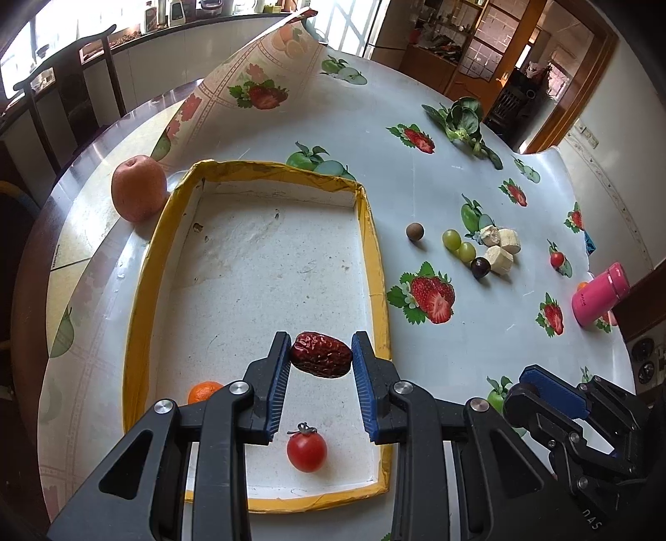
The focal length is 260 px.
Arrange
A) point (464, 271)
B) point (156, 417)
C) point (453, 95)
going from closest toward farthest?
point (156, 417), point (464, 271), point (453, 95)

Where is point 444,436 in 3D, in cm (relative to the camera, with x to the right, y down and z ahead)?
(3.9, 5.2, 6.2)

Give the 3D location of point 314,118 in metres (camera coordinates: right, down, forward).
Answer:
(-0.008, -0.226, 0.325)

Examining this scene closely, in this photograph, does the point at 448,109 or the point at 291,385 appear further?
the point at 448,109

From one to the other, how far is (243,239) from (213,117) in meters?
0.20

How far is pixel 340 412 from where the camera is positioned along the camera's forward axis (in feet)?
0.61

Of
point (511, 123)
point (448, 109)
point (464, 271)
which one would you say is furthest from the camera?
point (511, 123)

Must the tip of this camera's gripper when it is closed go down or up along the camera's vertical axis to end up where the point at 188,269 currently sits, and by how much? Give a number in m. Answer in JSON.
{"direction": "up", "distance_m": 0.038}

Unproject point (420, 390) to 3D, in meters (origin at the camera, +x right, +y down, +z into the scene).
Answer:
(0.033, 0.039, 0.074)

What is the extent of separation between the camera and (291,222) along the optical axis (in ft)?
0.87

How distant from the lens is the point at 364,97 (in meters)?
0.36

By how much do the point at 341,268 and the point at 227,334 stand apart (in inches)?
4.89

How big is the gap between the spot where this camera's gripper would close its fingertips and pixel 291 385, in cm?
8.5

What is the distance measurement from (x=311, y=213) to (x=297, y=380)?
173 mm

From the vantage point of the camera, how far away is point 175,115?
0.24 m

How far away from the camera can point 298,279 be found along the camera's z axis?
0.24 metres

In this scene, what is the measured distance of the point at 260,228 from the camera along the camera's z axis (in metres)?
0.26

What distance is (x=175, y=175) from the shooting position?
27.0 cm

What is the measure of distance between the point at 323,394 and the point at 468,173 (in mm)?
413

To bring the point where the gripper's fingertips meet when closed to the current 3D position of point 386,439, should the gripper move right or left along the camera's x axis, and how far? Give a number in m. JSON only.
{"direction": "right", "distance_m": 0.020}

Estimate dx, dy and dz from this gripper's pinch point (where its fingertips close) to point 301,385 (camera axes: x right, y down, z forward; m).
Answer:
(-0.014, 0.056, 0.062)

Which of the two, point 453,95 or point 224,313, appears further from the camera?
point 453,95

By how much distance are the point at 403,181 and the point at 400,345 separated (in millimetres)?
219

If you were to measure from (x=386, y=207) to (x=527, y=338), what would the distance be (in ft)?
0.86

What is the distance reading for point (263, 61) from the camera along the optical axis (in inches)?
11.94

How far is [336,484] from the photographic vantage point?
0.15 metres

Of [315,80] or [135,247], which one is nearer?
[135,247]
